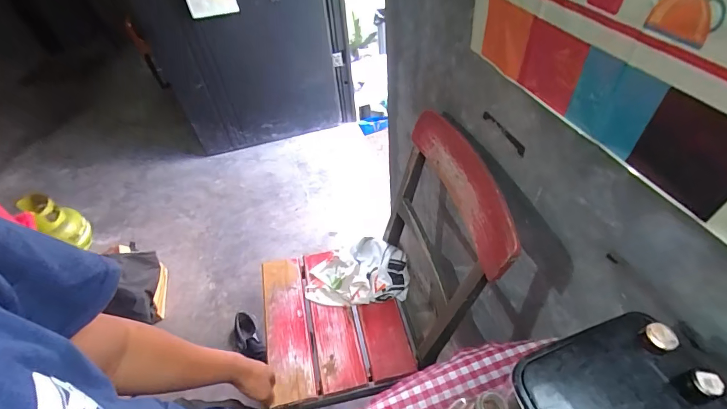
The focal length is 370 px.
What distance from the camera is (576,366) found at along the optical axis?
0.404 m

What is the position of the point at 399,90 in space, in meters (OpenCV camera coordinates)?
(0.105, -0.330, 1.063)

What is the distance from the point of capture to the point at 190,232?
5.717 feet

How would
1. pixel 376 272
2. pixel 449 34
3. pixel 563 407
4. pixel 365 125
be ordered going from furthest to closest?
pixel 365 125 > pixel 376 272 > pixel 449 34 > pixel 563 407

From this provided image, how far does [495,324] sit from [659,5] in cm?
80.8

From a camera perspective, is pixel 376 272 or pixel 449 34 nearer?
pixel 449 34

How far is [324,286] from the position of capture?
1.041m

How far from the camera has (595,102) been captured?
1.500 ft

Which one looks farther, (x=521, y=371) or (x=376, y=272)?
(x=376, y=272)

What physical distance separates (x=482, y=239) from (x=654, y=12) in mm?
392

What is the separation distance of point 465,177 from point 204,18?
144.5 cm

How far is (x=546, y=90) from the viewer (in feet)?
1.998

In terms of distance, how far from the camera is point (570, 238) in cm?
57.9

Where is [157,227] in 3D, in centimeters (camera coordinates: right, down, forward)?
(-102.1, 11.3, 181.9)

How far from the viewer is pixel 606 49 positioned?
412 millimetres

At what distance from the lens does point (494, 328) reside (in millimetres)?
981

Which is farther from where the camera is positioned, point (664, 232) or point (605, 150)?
point (605, 150)

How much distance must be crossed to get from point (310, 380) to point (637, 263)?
739mm

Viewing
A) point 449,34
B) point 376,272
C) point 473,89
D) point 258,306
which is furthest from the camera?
point 258,306

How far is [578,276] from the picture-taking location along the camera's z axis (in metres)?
0.587

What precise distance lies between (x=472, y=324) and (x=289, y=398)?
1.703 feet

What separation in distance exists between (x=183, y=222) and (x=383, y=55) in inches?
66.99

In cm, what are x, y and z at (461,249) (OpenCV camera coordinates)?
(27.7, 12.8, 103.3)
